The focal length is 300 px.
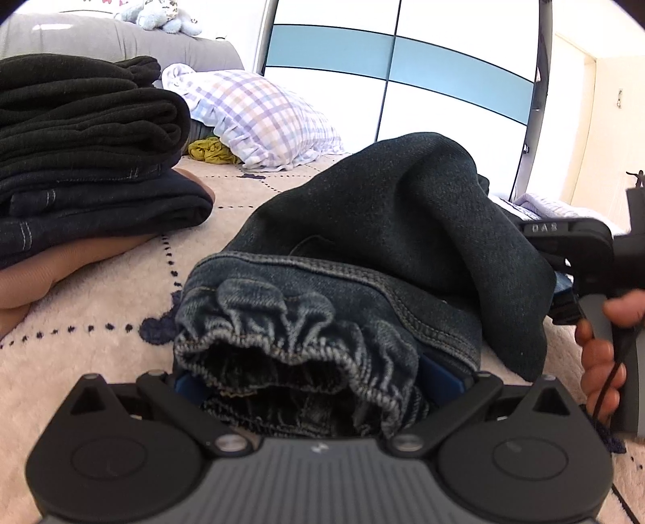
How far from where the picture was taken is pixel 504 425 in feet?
0.189

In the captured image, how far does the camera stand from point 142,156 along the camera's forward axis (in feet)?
0.624

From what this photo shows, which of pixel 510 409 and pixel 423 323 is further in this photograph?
pixel 423 323

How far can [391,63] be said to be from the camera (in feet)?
4.328

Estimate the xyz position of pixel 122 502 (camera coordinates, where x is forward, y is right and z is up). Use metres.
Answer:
(0.035, -0.036, -0.040)

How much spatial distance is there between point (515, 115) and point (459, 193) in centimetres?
181.1

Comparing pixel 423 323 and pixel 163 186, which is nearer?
pixel 423 323

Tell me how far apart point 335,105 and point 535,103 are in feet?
4.052

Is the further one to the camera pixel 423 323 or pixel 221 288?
pixel 423 323

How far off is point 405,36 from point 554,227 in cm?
173.3

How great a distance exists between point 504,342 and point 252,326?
165mm

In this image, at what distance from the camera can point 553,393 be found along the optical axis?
67mm

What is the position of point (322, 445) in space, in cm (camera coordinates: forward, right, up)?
(5.8, 0.1, -3.5)

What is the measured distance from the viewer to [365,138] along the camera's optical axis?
1.571m

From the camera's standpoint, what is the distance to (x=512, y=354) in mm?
169

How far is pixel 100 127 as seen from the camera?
0.144 meters

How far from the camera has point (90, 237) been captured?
177mm

